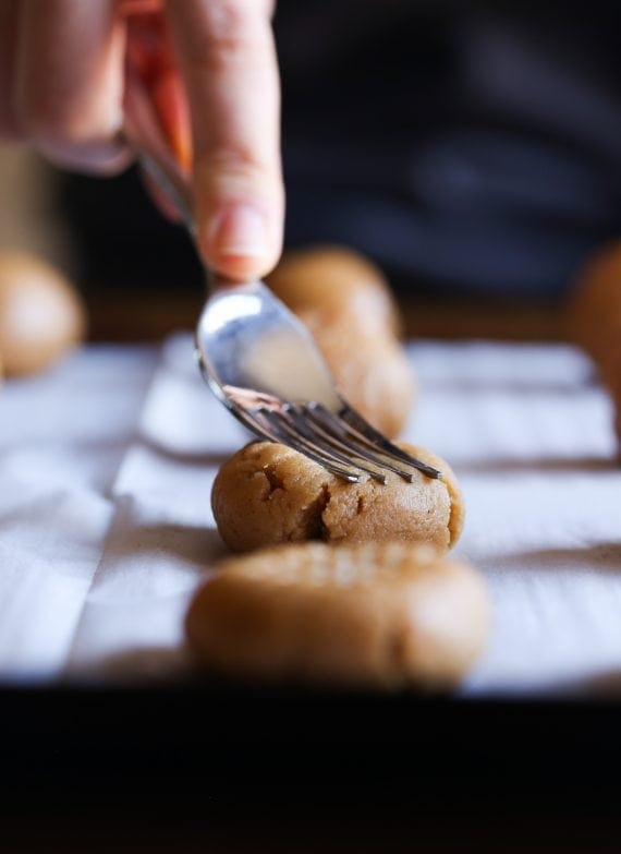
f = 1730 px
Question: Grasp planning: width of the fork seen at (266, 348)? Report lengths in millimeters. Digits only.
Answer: 22

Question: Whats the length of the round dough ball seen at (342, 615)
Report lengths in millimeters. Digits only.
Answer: 46

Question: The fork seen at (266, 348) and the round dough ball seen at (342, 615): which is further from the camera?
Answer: fork

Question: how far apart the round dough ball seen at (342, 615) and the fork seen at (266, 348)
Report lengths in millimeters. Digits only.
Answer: 94

